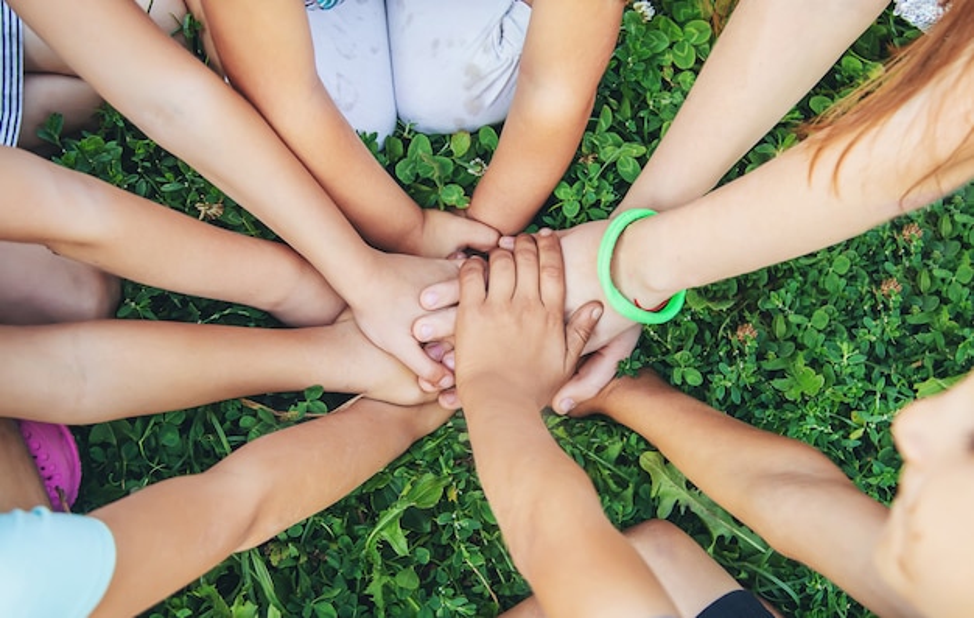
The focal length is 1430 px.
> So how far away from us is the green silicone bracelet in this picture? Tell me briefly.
The depth of the green silicone bracelet is 90.0 centimeters.
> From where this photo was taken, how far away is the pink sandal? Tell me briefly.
The pink sandal sits 88.2 centimeters from the camera.
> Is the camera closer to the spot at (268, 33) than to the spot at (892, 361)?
yes
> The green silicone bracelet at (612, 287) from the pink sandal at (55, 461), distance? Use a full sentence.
Measured point to point, the green silicone bracelet at (612, 287) and the pink sandal at (55, 461) are 36.1 centimeters apart.
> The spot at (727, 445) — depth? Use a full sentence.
The photo places the spot at (727, 445) at a depth of 89.6 centimeters.
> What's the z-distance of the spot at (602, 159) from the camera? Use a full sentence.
Measured from the camera, the spot at (602, 159) is 100.8 centimeters away.
